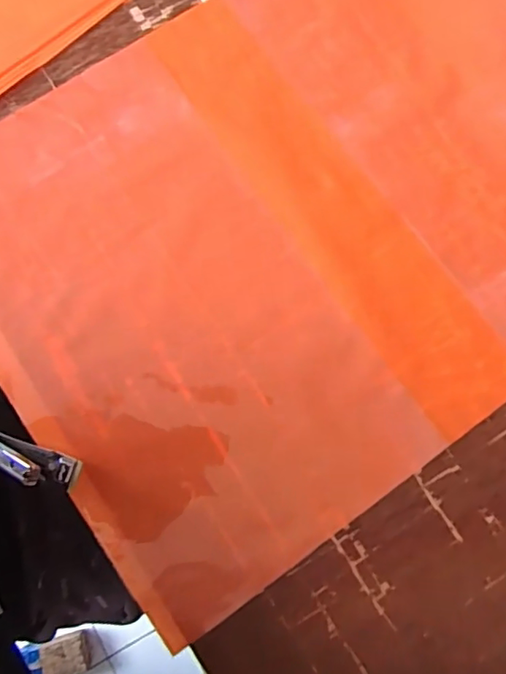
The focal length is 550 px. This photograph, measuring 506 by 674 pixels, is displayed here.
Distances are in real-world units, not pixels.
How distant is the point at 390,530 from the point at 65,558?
1.032 ft

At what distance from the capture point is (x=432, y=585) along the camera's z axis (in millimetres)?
356

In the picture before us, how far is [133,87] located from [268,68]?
10.1 centimetres

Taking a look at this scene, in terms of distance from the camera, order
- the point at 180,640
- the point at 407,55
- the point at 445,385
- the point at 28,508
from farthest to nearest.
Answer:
the point at 28,508, the point at 407,55, the point at 445,385, the point at 180,640

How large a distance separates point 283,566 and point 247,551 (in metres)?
0.025

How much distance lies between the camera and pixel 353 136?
39.9 centimetres

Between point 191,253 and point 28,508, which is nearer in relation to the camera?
point 191,253

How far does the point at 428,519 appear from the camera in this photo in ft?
1.185

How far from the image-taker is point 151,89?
39.6cm

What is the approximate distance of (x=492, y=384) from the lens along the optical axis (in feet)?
1.242

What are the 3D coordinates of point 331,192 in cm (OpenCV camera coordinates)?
(5.5, -10.3, 39.2)

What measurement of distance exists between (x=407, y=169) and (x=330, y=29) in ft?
0.417

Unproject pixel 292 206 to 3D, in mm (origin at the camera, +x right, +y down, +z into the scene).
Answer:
(28, -93, 388)

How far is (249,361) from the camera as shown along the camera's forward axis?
368 mm

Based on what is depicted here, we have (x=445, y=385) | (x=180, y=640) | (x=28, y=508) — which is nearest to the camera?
(x=180, y=640)

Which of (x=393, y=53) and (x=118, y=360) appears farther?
(x=393, y=53)

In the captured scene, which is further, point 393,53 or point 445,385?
point 393,53

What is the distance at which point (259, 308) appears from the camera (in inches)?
14.73

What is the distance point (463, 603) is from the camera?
354 mm

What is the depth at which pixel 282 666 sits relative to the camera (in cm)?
33.9

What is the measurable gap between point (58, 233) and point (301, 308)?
0.176 m

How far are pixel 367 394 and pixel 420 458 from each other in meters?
0.054

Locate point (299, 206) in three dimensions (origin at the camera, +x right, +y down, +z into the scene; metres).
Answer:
(0.033, -0.092, 0.388)
